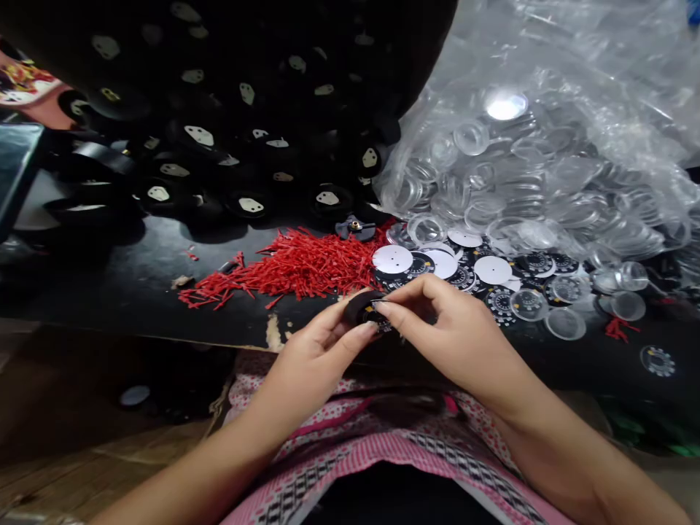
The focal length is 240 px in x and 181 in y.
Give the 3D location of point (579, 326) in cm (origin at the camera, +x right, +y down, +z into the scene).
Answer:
(27.2, 10.3, 25.4)

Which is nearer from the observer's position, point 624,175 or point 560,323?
point 560,323

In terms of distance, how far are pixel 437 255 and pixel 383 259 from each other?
6.4 centimetres

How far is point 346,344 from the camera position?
18.1 cm

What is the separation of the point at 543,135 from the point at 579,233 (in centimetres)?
17.3

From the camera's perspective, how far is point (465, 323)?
14.9 centimetres

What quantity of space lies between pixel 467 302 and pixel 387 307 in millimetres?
60

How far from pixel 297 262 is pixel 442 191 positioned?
0.204 m

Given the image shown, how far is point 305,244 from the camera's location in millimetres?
264

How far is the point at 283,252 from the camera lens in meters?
0.263

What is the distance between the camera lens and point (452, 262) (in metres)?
0.267

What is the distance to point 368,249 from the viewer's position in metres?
0.269

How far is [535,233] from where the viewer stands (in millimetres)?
261

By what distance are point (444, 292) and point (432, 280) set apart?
0.62 inches

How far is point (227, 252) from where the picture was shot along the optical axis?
28.1 cm

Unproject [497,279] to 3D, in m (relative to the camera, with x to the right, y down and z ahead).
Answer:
(0.174, 0.027, 0.262)

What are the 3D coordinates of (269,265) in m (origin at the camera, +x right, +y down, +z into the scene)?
(-0.085, 0.004, 0.259)

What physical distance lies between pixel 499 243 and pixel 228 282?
0.321 metres

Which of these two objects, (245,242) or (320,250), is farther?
(245,242)

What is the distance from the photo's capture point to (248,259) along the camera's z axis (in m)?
0.277

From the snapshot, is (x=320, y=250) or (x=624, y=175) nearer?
(x=320, y=250)
